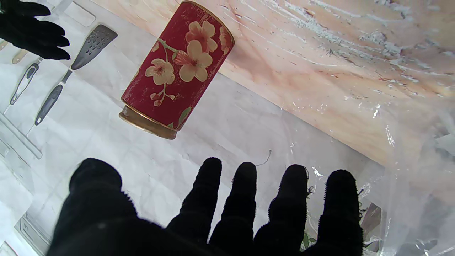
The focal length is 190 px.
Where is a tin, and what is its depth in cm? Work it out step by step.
Position in the image: (177, 69)
Edges: (141, 127), (213, 14)
Span in pixels = √((213 - 141)² + (127 - 14)²) = 134 px
Real span ≈ 19.0 cm
Distance = focal length · real span / span in pixels = 190 · 19.0 / 134 = 26.9 cm
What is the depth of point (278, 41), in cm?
24.4
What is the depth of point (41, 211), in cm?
52.8
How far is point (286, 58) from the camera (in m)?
0.270
